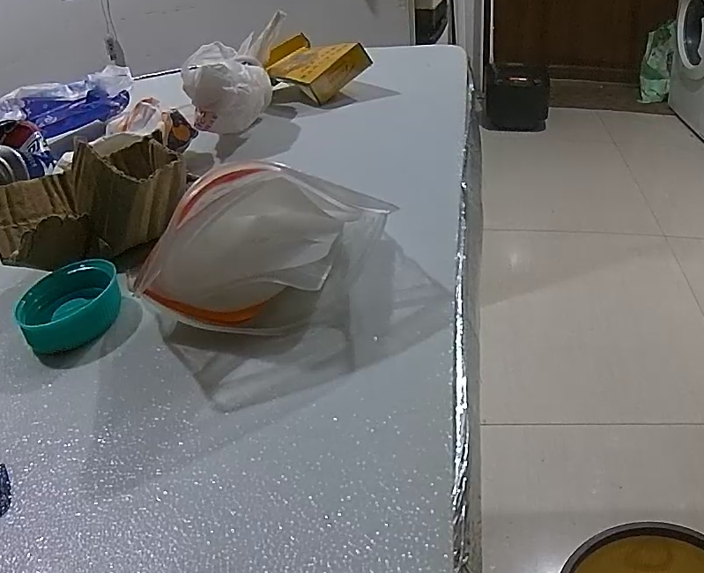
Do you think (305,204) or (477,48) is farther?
(477,48)

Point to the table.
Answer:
(214, 464)

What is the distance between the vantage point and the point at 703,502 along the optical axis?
3.210 feet

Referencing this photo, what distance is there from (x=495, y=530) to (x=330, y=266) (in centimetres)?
87.6

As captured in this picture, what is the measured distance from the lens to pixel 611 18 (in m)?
2.868

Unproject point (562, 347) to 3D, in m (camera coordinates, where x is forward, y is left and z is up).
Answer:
(1.375, -0.454, -0.127)

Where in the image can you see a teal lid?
[69, 307]

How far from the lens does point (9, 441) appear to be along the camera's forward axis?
0.218 metres

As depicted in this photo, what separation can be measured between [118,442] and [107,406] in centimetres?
2.2

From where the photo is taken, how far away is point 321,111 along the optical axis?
0.486m

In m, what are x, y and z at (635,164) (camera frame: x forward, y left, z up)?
(2.236, -1.004, 0.484)

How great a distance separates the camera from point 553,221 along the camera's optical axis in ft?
6.146

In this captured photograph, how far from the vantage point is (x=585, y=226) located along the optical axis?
1.844 m

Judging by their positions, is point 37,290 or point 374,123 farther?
point 374,123

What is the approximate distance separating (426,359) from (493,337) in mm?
1252

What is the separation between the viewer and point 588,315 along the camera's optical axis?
4.834 ft

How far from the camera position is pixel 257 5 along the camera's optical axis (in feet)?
3.781

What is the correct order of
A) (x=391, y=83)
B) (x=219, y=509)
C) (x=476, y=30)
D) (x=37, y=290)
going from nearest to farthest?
(x=219, y=509) → (x=37, y=290) → (x=391, y=83) → (x=476, y=30)

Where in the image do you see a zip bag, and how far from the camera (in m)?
(249, 252), 0.239 m

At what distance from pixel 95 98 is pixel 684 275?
1.506 m
